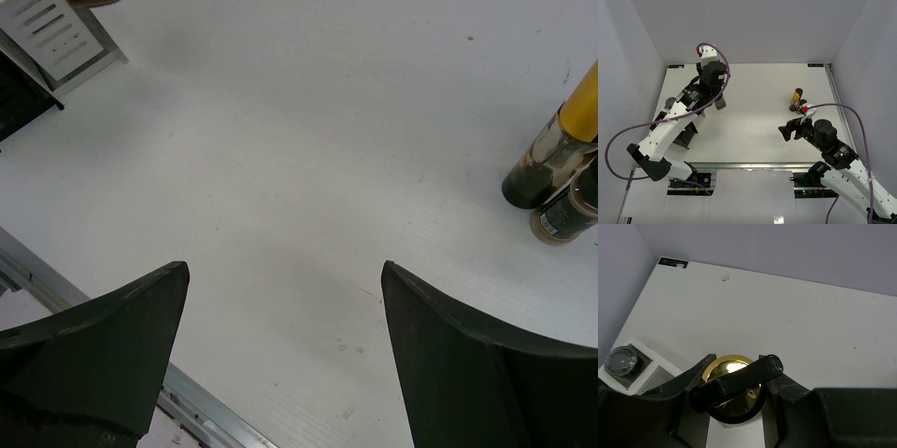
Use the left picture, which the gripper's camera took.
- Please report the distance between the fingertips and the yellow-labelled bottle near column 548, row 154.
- around 0.249m
